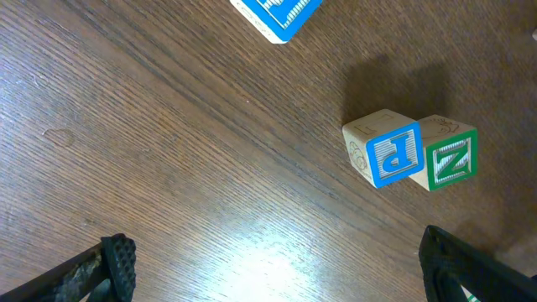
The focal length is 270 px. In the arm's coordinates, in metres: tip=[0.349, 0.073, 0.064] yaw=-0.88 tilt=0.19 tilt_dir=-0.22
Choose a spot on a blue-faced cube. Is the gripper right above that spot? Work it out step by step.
Blue-faced cube: at (383, 135)
Going straight down, the gripper lands at: (248, 166)
Offset right in the image ≈ 0.065 m
Offset up in the image ≈ 0.025 m
Image right, in the arm's axes = (cos(yaw), sin(yaw)) = (cos(-0.88), sin(-0.88)) = (0.637, -0.771)
Image up, in the arm's axes = (-sin(yaw), cos(yaw)) = (0.771, 0.637)
Move = offset right × image right + offset up × image up = 0.065 × (0.637, -0.771) + 0.025 × (0.771, 0.637) = (0.061, -0.034) m
New position = tip + move = (0.349, 0.073) + (0.061, -0.034) = (0.410, 0.039) m
Distance to move = √(0.061² + (-0.034)²) = 0.070 m
Lined up (within 0.02 m)? 0.070 ≥ 0.02, so no
